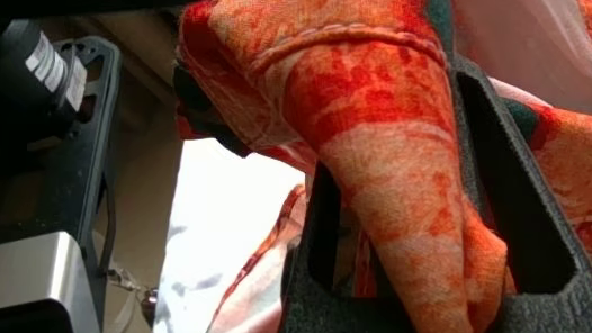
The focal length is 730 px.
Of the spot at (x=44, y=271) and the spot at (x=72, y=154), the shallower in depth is the spot at (x=44, y=271).
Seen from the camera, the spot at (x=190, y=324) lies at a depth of 488 mm.
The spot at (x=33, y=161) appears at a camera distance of 593 mm.
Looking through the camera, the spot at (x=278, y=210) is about 486 mm away.
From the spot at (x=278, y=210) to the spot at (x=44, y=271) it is 162 mm.
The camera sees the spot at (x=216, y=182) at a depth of 552 mm.
